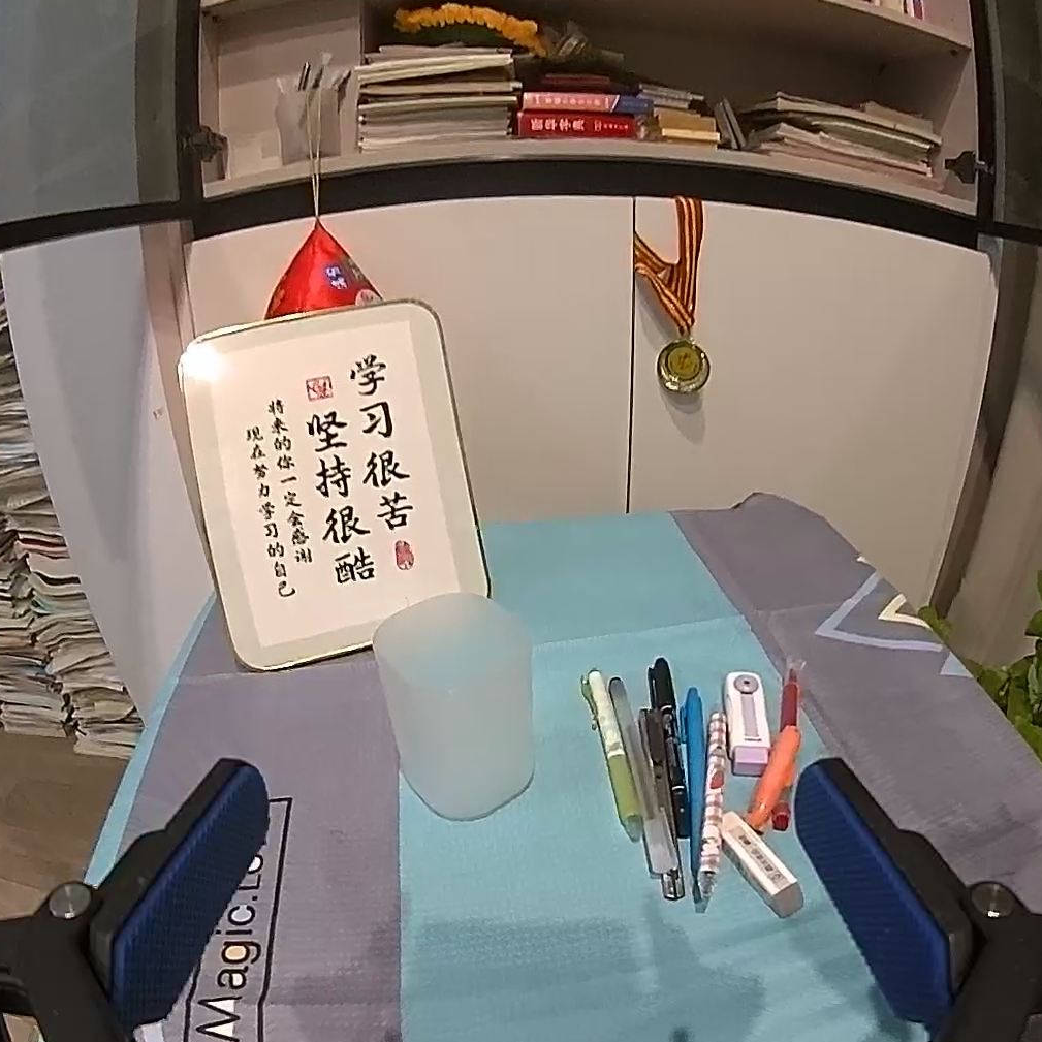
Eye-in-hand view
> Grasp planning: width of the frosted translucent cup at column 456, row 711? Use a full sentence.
To fit around the frosted translucent cup at column 456, row 711, the fingers should spread 7 centimetres.
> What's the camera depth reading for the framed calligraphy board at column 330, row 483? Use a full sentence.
The framed calligraphy board at column 330, row 483 is at a depth of 42 centimetres.
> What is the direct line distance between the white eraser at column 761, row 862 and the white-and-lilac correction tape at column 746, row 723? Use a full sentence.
The actual distance between the white eraser at column 761, row 862 and the white-and-lilac correction tape at column 746, row 723 is close to 10 centimetres.
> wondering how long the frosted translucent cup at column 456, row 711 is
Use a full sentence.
Based on the photo, the length of the frosted translucent cup at column 456, row 711 is estimated at 12 centimetres.
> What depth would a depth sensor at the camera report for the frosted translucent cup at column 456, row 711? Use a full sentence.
The camera sees the frosted translucent cup at column 456, row 711 at a depth of 27 centimetres.
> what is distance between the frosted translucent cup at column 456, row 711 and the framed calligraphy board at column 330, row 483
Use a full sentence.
The distance separating the frosted translucent cup at column 456, row 711 and the framed calligraphy board at column 330, row 483 is roughly 22 centimetres.
